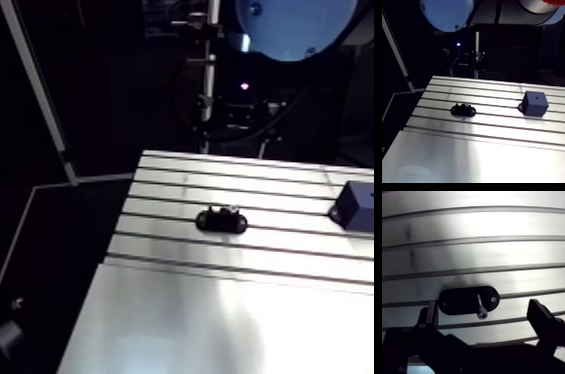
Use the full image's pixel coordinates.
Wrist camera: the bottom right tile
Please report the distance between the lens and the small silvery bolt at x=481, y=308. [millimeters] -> About 279 millimeters.
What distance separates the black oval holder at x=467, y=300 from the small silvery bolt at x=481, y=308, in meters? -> About 0.034 meters.
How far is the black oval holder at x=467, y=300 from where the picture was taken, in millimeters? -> About 303 millimeters.
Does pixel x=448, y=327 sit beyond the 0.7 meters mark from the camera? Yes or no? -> No.
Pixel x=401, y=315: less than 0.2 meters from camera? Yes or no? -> No.
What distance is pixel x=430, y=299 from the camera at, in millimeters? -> About 313 millimeters.
